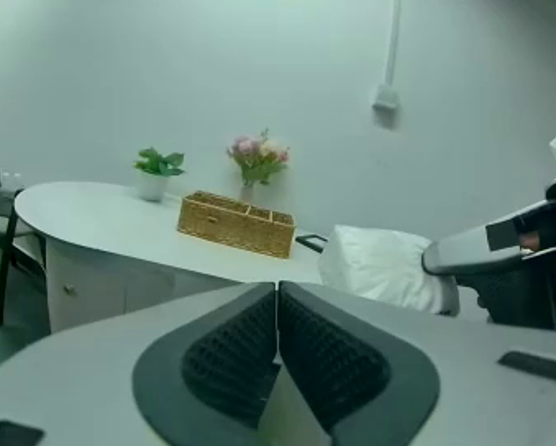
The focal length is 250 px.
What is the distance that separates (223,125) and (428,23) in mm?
1084

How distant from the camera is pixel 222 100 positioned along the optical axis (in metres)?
0.936

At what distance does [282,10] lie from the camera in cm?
82.4

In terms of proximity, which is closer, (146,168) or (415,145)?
(146,168)

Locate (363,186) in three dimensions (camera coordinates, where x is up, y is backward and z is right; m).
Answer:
(0.146, -1.001, 0.358)

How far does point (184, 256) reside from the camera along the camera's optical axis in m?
0.550

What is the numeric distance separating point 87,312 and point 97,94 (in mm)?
1032

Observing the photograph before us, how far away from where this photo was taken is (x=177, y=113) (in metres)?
0.959

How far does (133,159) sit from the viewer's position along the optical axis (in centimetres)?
102.0

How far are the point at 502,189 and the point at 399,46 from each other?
87.2 centimetres

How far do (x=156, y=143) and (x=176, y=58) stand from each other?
1.323 ft

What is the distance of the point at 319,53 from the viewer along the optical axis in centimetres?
86.9

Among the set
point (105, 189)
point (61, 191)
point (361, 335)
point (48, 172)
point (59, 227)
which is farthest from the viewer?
point (48, 172)

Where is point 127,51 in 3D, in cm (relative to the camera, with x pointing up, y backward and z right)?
(79.4, -89.5, -74.7)

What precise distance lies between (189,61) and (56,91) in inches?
33.26

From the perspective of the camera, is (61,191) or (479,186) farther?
(479,186)

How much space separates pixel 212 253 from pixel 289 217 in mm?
276

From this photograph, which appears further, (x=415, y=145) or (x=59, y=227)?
(x=415, y=145)

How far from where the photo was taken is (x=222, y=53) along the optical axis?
88.4 centimetres

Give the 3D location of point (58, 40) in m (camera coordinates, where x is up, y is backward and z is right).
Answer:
(0.976, -0.883, -1.302)

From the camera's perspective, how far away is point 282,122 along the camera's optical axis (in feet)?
3.111

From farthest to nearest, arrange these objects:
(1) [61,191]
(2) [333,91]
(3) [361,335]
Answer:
(2) [333,91] → (1) [61,191] → (3) [361,335]

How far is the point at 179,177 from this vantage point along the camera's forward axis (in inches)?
40.30
